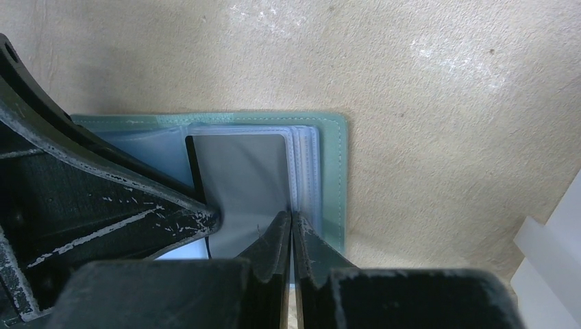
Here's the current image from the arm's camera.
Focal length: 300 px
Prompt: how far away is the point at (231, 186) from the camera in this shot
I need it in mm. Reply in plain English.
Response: Seen from the camera, the point at (231, 186) lies at a depth of 161 millimeters.

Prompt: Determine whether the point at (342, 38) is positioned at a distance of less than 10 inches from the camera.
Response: yes

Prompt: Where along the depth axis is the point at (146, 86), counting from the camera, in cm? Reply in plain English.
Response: From the lens, the point at (146, 86) is about 16.2 centimeters away.

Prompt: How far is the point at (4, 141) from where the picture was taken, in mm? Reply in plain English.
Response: The camera sees the point at (4, 141) at a depth of 95 millimeters.

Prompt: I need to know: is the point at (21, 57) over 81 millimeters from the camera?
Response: yes

